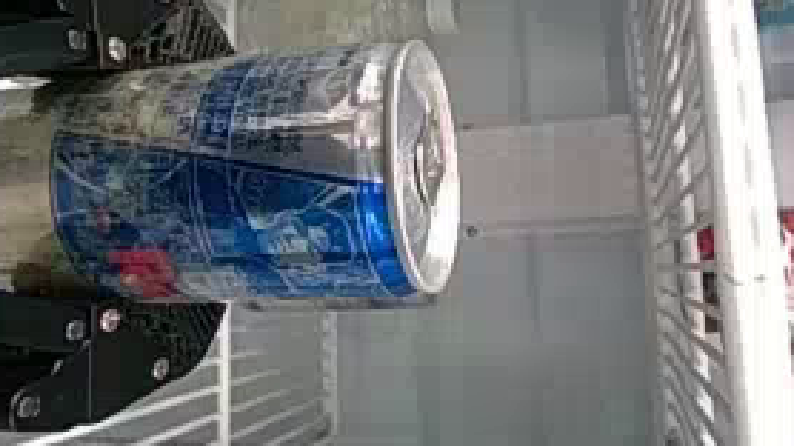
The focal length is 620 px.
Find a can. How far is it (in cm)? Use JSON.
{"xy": [241, 178], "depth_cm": 11.1}
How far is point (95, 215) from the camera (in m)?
0.120
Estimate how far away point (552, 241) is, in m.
0.535
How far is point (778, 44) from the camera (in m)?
0.508
